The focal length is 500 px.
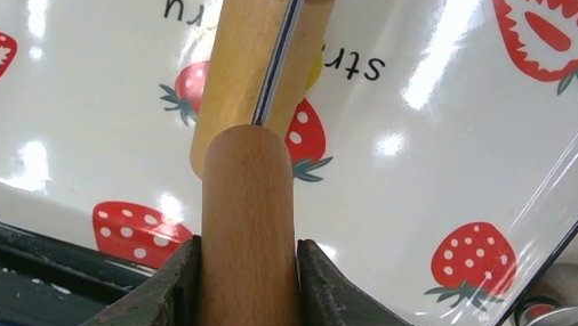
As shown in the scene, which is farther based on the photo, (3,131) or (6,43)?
(3,131)

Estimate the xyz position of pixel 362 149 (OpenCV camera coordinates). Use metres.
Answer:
(0.038, -0.007, 0.260)

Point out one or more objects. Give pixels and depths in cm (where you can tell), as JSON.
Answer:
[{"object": "dough", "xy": [314, 74]}, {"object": "barrel", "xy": [259, 46], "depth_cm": 17.4}]

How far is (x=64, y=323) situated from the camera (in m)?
0.359

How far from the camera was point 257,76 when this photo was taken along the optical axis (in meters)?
0.179

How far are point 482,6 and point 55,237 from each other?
0.931 feet

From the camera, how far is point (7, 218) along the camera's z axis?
1.029 feet

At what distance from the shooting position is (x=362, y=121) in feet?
0.827

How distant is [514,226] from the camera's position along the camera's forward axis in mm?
276

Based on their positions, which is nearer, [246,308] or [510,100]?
[246,308]

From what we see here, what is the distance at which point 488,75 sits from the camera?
0.234 meters

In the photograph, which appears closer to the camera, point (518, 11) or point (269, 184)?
point (269, 184)

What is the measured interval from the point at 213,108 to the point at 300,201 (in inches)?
4.15

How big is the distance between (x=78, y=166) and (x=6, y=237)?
0.099m

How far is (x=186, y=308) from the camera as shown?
11.0 cm

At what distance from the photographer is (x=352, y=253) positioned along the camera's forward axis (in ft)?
0.972

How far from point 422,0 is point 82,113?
18.3 cm

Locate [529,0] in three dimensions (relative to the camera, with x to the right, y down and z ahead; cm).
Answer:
(10.2, -6.9, 21.6)
